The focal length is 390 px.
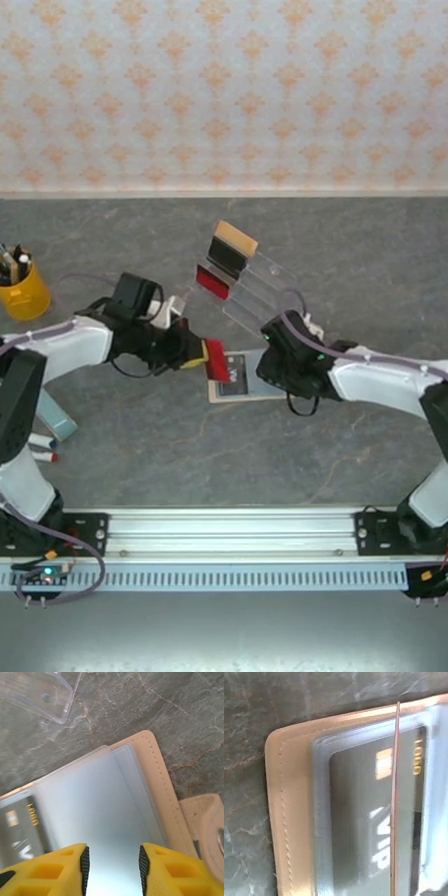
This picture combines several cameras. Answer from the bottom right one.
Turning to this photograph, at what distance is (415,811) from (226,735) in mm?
90

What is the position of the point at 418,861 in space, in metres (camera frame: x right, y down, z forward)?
(0.039, 0.037, 0.184)

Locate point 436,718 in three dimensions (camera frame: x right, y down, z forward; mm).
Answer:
(43, -28, 163)

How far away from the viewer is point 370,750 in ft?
0.46

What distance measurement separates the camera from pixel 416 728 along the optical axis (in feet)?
0.51

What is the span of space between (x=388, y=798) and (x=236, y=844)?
0.06 metres

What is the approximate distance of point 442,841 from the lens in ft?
0.65

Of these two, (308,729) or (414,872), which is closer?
(308,729)

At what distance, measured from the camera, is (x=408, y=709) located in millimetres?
153

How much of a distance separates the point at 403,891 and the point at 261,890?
2.83 inches

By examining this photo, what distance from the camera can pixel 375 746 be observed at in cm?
14.1

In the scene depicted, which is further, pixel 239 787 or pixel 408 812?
pixel 408 812

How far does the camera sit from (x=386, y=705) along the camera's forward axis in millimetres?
148

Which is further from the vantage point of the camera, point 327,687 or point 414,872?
point 414,872

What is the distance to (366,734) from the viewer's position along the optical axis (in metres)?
0.14

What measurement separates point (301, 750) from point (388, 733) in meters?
0.04

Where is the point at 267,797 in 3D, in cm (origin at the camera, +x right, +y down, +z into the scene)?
(-2.1, 0.4, 12.6)

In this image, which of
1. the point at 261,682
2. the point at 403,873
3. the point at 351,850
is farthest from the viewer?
the point at 403,873

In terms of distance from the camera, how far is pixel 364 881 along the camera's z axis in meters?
0.16

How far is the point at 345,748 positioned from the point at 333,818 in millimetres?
24

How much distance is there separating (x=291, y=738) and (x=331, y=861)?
48mm

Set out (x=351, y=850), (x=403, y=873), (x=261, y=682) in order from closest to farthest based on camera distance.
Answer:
(x=261, y=682) → (x=351, y=850) → (x=403, y=873)

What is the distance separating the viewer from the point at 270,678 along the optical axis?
0.11 meters
